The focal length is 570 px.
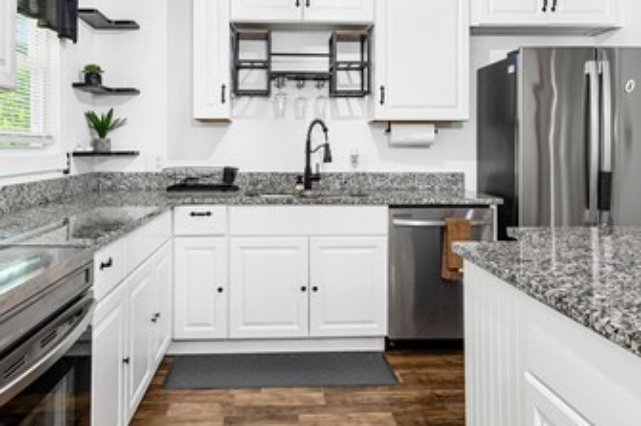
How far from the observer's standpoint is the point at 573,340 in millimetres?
1165

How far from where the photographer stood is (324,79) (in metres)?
3.69

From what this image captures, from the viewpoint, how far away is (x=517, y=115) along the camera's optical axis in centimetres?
315

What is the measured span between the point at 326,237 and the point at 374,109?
0.89 m

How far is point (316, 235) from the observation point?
10.7ft

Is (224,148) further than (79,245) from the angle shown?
Yes

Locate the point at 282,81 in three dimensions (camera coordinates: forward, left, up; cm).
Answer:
(372, 26, 89)

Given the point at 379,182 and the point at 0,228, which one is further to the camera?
the point at 379,182

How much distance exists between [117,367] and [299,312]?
1.32 m

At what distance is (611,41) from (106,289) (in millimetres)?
3412

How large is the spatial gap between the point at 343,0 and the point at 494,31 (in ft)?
3.58

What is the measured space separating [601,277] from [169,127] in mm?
3064

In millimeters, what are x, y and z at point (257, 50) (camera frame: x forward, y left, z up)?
(3678, 424, 1091)

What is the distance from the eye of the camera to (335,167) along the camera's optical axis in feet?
12.6

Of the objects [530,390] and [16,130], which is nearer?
[530,390]

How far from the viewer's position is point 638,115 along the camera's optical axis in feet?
10.2

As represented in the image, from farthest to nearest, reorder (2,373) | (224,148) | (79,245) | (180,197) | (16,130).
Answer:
(224,148), (180,197), (16,130), (79,245), (2,373)

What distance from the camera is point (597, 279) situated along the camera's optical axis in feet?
4.10

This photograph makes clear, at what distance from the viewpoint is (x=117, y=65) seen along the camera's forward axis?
3694 millimetres

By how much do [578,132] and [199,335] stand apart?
236 cm

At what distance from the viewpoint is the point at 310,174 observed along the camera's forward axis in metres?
3.67

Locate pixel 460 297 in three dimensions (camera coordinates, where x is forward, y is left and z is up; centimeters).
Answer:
(334, -79, -46)

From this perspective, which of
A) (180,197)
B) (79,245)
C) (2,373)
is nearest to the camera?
(2,373)
